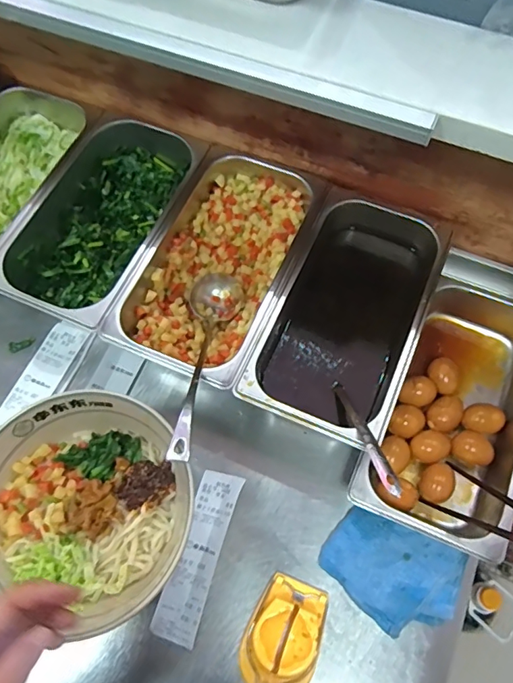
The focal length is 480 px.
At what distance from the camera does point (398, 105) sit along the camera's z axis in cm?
43.7

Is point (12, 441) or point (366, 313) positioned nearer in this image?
point (12, 441)

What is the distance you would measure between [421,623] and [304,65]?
0.591 metres

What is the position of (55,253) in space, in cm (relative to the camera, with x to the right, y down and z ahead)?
(-28.5, -12.4, 69.7)

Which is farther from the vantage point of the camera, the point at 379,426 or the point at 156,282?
the point at 156,282

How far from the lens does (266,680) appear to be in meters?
0.499

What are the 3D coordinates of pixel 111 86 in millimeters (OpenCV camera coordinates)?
(-209, -368, 716)

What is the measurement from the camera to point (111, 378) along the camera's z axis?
0.652m

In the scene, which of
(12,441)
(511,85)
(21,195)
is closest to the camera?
(511,85)

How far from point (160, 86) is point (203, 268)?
0.243m

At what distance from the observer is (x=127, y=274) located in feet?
2.007

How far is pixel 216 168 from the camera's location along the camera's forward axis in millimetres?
694

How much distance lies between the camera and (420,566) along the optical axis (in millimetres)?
539

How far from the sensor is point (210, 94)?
23.89 inches

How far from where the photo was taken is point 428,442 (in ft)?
1.897

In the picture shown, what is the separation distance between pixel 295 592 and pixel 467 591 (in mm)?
198

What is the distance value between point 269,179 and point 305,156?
0.068m

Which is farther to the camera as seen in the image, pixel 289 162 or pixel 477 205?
pixel 289 162

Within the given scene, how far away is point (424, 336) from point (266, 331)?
0.781 feet

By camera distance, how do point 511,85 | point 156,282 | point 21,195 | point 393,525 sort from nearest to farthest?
point 511,85
point 393,525
point 156,282
point 21,195

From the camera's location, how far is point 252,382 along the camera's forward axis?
1.792 feet

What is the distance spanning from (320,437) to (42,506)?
1.085ft

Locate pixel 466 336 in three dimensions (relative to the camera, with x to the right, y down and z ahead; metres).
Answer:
(0.294, -0.006, 0.667)
